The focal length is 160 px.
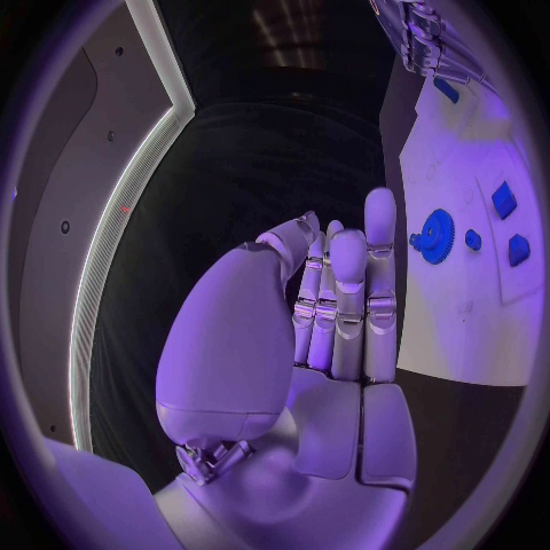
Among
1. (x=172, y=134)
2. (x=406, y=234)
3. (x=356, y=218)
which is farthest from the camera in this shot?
(x=172, y=134)

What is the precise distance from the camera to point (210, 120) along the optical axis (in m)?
0.864

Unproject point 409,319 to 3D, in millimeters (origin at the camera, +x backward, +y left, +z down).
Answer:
(-200, -215, 56)

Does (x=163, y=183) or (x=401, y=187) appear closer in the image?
(x=401, y=187)

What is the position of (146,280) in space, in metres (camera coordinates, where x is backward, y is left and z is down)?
(-0.646, 0.685, 0.017)

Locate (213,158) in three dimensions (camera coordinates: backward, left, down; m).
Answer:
(-0.764, 0.369, -0.540)

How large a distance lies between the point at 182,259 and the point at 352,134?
1.060m

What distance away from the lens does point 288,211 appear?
650mm

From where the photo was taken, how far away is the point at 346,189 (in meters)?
0.654

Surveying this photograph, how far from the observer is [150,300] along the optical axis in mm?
621

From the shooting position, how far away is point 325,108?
765 millimetres

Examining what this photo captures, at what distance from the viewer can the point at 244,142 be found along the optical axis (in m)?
0.764

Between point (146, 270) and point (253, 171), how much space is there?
27.59 inches

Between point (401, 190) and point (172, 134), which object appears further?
point (172, 134)

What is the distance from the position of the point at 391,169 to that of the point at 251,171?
62.0cm

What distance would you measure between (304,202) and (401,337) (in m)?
0.569

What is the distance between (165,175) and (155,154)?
8.52 inches

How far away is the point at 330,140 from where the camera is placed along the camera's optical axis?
0.716 metres

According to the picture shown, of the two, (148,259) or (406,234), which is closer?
(406,234)

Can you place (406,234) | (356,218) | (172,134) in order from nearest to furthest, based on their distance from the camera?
(406,234), (356,218), (172,134)

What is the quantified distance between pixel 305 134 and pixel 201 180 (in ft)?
2.001

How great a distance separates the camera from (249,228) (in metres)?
0.648

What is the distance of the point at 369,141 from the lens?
0.698 m
